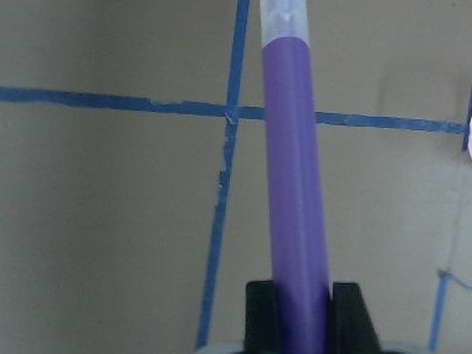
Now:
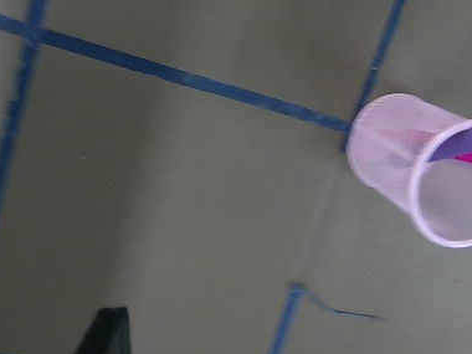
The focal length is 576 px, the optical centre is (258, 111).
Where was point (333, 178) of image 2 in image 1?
[461, 173]
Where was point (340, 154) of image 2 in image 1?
[464, 152]
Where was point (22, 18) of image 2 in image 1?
[224, 102]
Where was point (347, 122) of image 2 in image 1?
[464, 124]
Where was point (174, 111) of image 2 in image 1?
[340, 148]
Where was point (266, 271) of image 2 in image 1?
[425, 265]
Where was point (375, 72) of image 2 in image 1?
out of view
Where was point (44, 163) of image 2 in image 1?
[251, 218]
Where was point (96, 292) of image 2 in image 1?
hidden
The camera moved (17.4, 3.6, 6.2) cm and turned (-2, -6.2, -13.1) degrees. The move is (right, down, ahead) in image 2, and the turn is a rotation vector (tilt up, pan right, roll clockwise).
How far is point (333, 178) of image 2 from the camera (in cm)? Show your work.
In image 1: (461, 173)
Lens distortion: small
Without the rotation = (461, 173) rotated by (2, 6.2, 13.1) degrees = (514, 209)
Disparity in x = 514 - 333 = 181 px
Pixels from centre = 514 - 258 = 256 px
Depth = (focal length * move right - pixels from centre * move ahead) / disparity = (576 * 17.4 - 256 * 6.2) / 181 = (10022.4 - 1587.2) / 181 = 8435.2 / 181 = 46.6 cm
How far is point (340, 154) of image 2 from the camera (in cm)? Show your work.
In image 1: (464, 152)
Lens distortion: small
Without the rotation = (464, 152) rotated by (2, 6.2, 13.1) degrees = (523, 188)
Disparity in x = 523 - 340 = 183 px
Pixels from centre = 523 - 258 = 265 px
Depth = (focal length * move right - pixels from centre * move ahead) / disparity = (576 * 17.4 - 265 * 6.2) / 183 = (10022.4 - 1643) / 183 = 8379.4 / 183 = 45.8 cm
